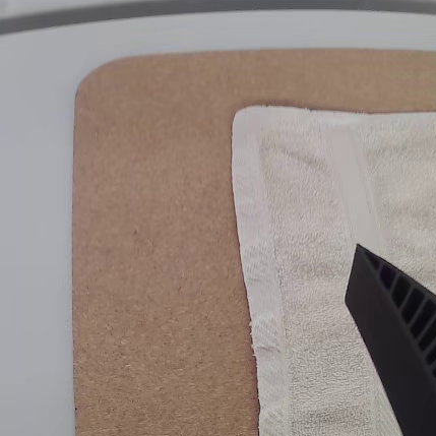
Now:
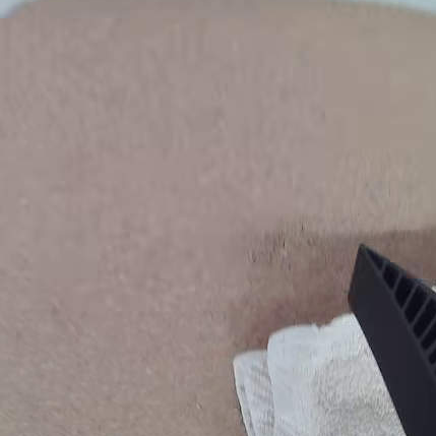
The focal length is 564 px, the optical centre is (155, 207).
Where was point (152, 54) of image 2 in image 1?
[205, 91]
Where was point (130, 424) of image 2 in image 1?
[206, 325]
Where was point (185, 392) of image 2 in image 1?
[245, 299]
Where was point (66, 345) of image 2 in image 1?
[158, 270]
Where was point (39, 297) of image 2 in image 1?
[138, 239]
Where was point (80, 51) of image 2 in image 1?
[158, 91]
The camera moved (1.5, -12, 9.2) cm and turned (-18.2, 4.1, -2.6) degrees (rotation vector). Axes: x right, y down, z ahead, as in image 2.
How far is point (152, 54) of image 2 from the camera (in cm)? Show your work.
Same point in image 1: (205, 91)
Lens distortion: too large to triangulate
Depth: about 22.9 cm
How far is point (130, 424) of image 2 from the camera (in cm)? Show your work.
Same point in image 1: (206, 325)
Lens distortion: too large to triangulate
Depth: about 21.3 cm
